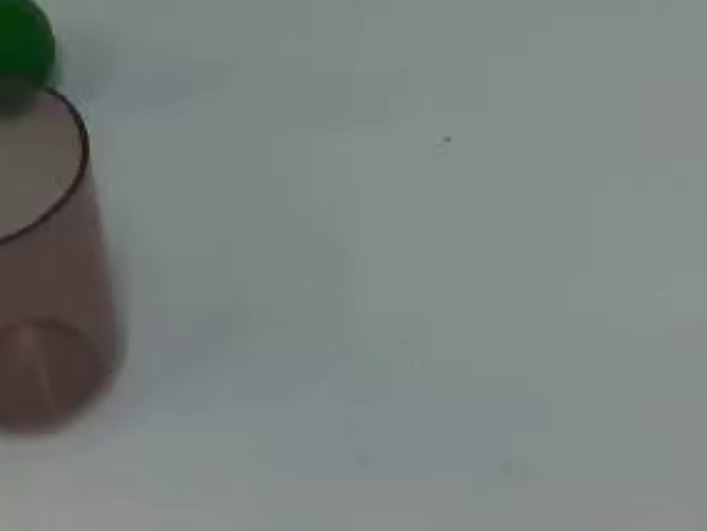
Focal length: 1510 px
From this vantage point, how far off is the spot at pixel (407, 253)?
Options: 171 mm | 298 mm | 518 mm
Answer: 518 mm
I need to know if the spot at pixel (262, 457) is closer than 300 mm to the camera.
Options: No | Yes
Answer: No
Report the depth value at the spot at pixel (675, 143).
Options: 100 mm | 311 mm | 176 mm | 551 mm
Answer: 551 mm
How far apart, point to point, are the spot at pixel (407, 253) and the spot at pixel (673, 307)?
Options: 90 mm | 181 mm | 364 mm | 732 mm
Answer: 90 mm
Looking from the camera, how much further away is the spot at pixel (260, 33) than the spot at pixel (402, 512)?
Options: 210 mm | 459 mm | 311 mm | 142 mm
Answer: 142 mm
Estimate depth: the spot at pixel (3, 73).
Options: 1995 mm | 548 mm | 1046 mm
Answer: 548 mm
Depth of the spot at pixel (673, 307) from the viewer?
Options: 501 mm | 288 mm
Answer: 501 mm
